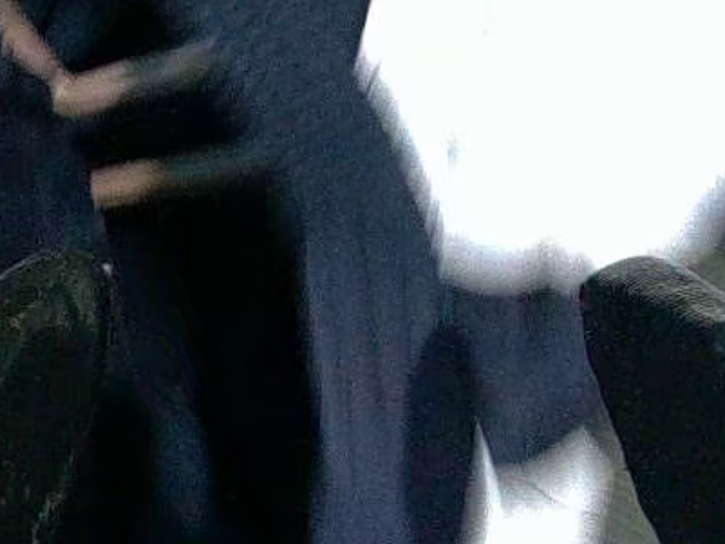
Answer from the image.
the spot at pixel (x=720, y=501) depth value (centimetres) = 7.7
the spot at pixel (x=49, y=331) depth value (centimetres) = 7.7
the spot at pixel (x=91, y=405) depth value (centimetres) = 9.2
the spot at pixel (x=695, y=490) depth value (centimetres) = 8.1
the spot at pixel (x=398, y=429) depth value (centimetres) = 11.6
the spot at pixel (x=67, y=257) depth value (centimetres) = 8.8
